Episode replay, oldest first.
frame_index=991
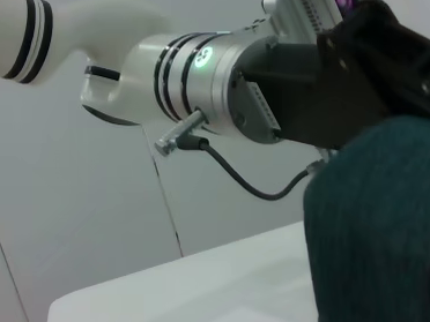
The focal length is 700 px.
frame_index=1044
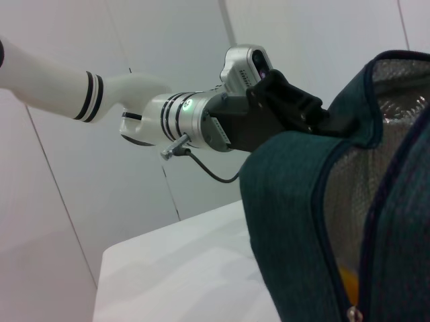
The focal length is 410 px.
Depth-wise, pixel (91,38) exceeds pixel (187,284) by 2.6 ft.
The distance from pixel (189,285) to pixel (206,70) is 3.2 ft.
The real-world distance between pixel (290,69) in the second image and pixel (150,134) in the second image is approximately 2.0 ft.
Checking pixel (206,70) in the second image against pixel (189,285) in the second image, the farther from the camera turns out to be pixel (206,70) in the second image.
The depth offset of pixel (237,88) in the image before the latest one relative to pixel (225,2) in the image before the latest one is -3.1 ft.
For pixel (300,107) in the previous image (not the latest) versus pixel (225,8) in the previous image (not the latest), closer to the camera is pixel (300,107) in the previous image (not the latest).
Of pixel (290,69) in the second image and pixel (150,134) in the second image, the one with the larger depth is pixel (290,69) in the second image.
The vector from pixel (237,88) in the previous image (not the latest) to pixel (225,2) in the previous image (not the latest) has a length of 3.2 ft.
